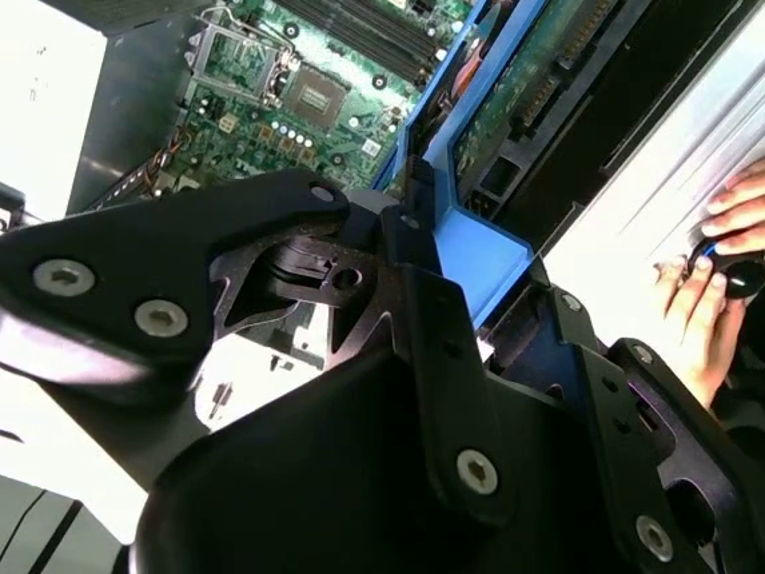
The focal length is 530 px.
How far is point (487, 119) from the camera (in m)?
0.154
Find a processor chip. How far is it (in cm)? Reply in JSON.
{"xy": [314, 99], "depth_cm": 41.8}
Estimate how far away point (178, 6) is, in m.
0.348
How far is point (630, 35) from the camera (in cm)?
12.1
